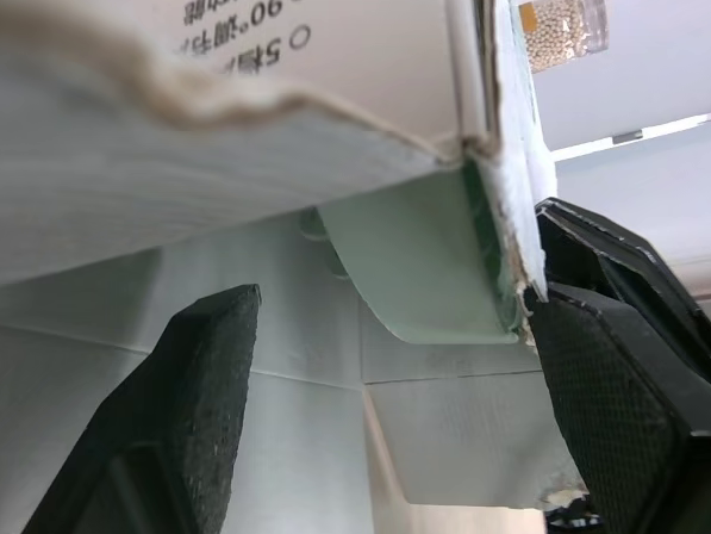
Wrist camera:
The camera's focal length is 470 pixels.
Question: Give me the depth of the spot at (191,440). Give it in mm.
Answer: 63 mm

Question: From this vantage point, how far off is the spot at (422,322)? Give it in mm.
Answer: 101 mm

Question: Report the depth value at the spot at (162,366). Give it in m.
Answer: 0.066 m

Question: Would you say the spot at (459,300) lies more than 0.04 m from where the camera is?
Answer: yes

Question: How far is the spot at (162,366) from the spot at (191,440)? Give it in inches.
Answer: 0.4 in

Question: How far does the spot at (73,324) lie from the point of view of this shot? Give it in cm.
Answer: 8.7 cm

